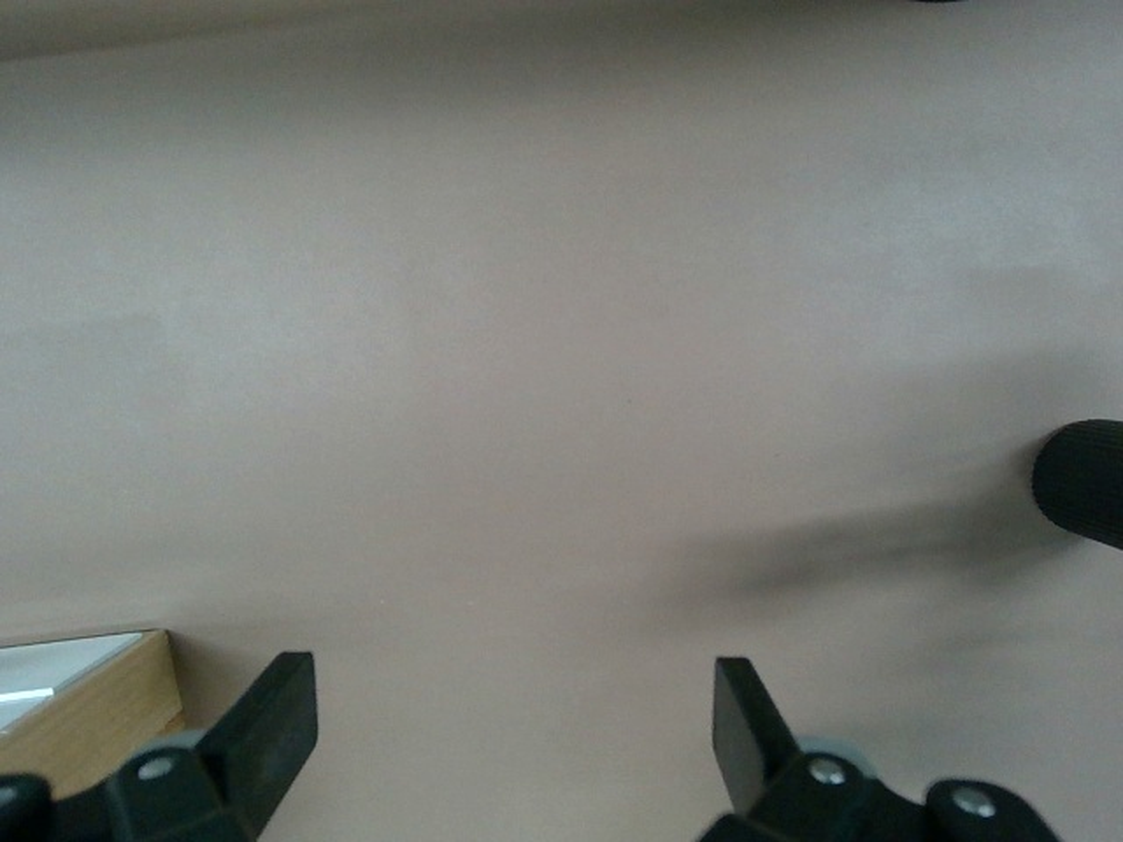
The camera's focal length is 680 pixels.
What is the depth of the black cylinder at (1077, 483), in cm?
54.5
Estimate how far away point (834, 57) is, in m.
0.525
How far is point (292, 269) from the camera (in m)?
0.549
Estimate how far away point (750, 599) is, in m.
0.572
